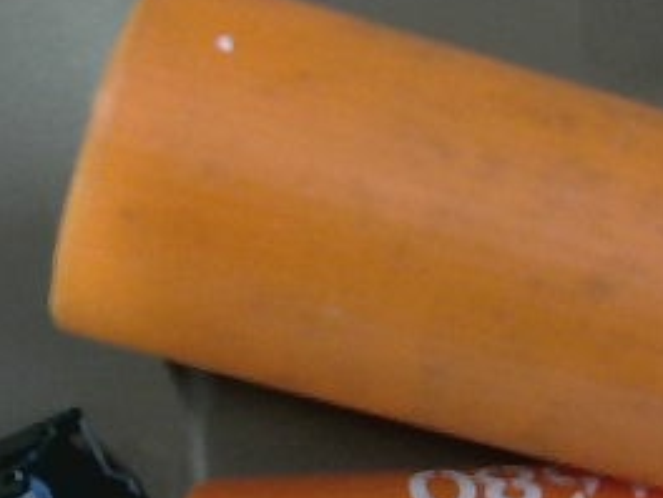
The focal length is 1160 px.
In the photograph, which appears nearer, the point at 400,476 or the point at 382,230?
the point at 382,230

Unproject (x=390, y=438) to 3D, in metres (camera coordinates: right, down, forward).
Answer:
(0.009, 0.029, 0.178)

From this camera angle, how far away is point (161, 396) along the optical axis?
17.6 centimetres

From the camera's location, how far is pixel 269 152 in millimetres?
123

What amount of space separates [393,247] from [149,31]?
3.5 centimetres

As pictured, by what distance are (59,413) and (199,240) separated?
0.064 metres

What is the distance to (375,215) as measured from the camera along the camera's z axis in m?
0.124

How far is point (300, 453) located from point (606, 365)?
64mm

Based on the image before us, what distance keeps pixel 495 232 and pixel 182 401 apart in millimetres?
69

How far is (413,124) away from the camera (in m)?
0.126

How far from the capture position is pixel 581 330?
12.6 centimetres

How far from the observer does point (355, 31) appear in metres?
0.130

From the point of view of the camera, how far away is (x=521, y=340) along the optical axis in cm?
12.6

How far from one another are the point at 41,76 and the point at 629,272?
8.7 cm

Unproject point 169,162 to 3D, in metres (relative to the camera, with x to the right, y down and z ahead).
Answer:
(-0.017, -0.009, 0.122)

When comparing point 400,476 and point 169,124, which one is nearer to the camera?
point 169,124

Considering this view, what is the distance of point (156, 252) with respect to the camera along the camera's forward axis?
0.409 ft

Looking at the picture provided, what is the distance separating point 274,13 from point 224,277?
0.097 feet

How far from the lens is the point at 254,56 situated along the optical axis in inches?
4.91

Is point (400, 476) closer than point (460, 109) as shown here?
No

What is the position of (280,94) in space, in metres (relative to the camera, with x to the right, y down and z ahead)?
(-0.005, -0.017, 0.124)
